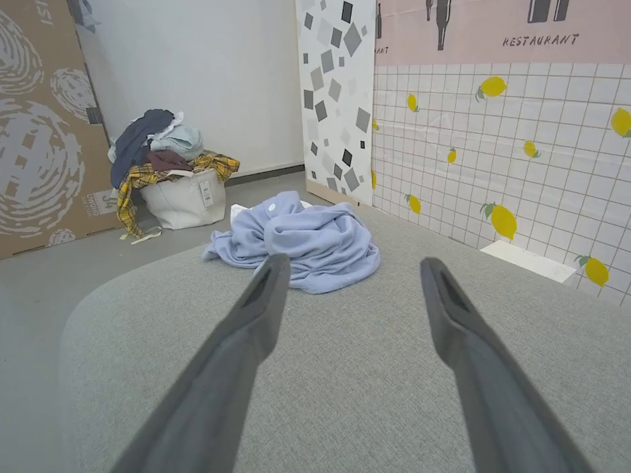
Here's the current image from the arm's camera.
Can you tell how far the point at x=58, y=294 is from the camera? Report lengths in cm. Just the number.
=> 117.2
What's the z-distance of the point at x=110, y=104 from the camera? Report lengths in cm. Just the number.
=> 158.4
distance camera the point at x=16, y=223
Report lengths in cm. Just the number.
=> 141.5
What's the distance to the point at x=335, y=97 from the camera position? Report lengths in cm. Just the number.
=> 138.2
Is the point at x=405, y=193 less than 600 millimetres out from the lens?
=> No.
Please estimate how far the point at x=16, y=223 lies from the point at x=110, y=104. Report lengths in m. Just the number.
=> 0.649
